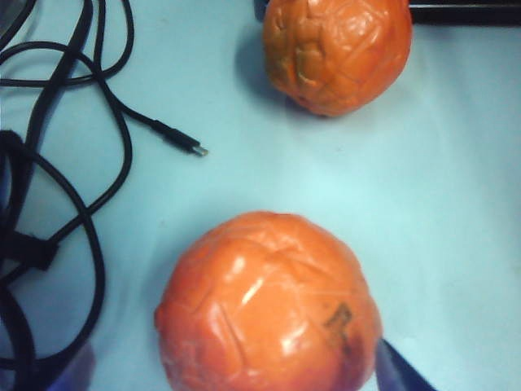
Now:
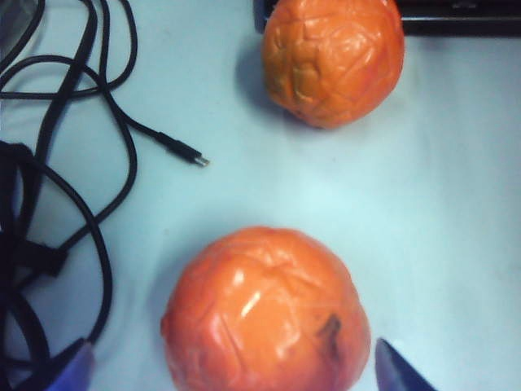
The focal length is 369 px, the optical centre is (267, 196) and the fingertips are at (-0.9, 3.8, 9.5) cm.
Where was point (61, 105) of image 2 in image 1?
[53, 92]
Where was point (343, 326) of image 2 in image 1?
[353, 317]
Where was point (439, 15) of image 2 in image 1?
[445, 2]
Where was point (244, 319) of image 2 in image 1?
[246, 307]
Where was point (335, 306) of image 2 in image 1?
[345, 295]
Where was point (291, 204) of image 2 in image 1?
[293, 194]
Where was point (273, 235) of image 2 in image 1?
[276, 219]
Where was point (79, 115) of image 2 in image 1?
[72, 103]
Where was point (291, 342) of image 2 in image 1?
[297, 332]
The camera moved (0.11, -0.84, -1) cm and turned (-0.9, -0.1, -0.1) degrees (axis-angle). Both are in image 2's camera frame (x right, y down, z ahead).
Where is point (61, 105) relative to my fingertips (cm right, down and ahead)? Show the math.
Match in image 1: (53, 92)
Lens distortion: small
With the camera's turn undone = (53, 92) rotated by (0.9, 0.1, 0.1) degrees = (53, 85)
Parallax in y = 85 - 105 = -20 px
Pixels from centre = 85 - 196 = -111 px
Depth = (focal length × move down - pixels from centre × move ahead) / parallax = (369 × (-0.84) - (-111) × (-1)) / (-20) = (-309.96 - 111) / (-20) = -420.96 / (-20) = 21.0 cm
Right of the camera = (x - centre x) × depth / focal length = (61 - 267) × 21.0 / 369 = -11.7 cm
Down from the camera = (y - centre y) × depth / focal length = (105 - 196) × 21.0 / 369 = -5.2 cm
From the fingertips = (right, down, depth) - fingertips = (-11.7, -5.2, 21.0) - (-0.9, 3.8, 9.5) = (-10.8, -9.0, 11.5) cm
If I closed now, would that point be between the fingertips? no
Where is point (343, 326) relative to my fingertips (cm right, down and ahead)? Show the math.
Match in image 1: (353, 317)
Lens distortion: small
With the camera's turn undone = (353, 317) rotated by (0.9, 0.1, 0.1) degrees = (353, 311)
Parallax in y = 311 - 326 = -15 px
Pixels from centre = 311 - 196 = 115 px
Depth = (focal length × move down - pixels from centre × move ahead) / parallax = (369 × (-0.84) - 115 × (-1)) / (-15) = (-309.96 - (-115)) / (-15) = -194.96 / (-15) = 13.0 cm
Right of the camera = (x - centre x) × depth / focal length = (343 - 267) × 13.0 / 369 = 2.7 cm
Down from the camera = (y - centre y) × depth / focal length = (326 - 196) × 13.0 / 369 = 4.6 cm
From the fingertips = (right, down, depth) - fingertips = (2.7, 4.6, 13.0) - (-0.9, 3.8, 9.5) = (3.6, 0.8, 3.5) cm
If I closed now, would that point be between the fingertips? no
